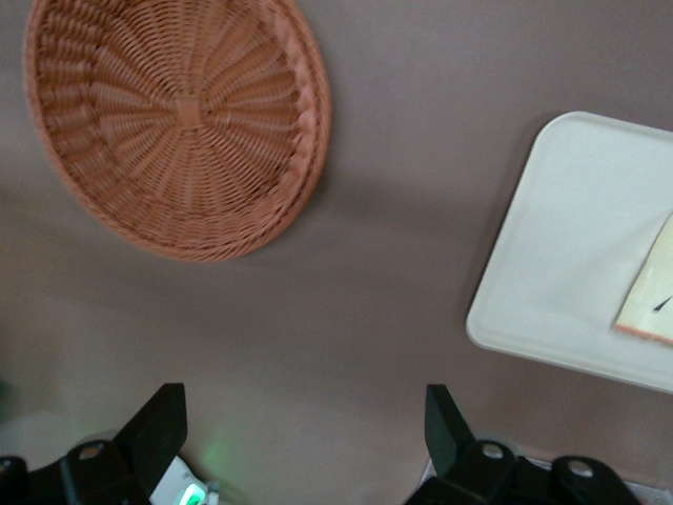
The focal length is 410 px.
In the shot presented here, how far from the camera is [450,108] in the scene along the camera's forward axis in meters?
0.398

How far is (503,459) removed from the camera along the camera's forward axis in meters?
0.100

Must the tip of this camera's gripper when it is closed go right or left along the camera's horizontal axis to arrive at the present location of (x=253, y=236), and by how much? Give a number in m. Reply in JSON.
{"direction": "left", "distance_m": 0.074}

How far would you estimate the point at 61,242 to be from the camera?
503 millimetres

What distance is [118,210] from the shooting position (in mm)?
433

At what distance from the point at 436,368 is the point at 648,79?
368mm

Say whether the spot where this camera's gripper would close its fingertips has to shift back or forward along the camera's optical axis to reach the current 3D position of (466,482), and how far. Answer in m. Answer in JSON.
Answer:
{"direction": "back", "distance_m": 0.074}

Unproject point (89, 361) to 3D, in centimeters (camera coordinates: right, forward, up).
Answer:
(-35.0, 56.8, -14.5)

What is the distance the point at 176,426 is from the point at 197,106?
1.166 feet

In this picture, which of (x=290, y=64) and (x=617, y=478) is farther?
(x=290, y=64)

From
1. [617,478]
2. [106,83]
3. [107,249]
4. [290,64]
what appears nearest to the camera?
[617,478]

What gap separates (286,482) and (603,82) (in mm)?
641

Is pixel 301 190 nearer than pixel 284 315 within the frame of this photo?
Yes

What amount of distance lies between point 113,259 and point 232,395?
23.7 cm

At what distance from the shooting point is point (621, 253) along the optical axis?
0.429 m

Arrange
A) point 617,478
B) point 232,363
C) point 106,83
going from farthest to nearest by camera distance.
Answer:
1. point 232,363
2. point 106,83
3. point 617,478

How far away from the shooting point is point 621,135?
15.28 inches

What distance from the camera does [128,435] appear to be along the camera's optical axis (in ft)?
0.373

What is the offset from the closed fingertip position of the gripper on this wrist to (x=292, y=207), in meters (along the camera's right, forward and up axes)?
(-0.033, 0.230, 0.101)

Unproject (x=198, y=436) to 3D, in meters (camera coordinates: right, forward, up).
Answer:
(-0.208, 0.597, -0.262)

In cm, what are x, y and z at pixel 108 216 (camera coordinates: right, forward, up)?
(-24.2, 42.6, 4.4)

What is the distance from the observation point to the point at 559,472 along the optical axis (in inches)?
3.71

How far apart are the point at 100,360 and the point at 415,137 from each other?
51.2cm

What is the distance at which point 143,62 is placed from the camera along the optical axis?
15.88 inches

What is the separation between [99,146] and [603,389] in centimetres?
64.5

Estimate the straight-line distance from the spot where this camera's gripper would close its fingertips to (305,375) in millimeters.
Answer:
386

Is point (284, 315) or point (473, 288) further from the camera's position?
point (284, 315)
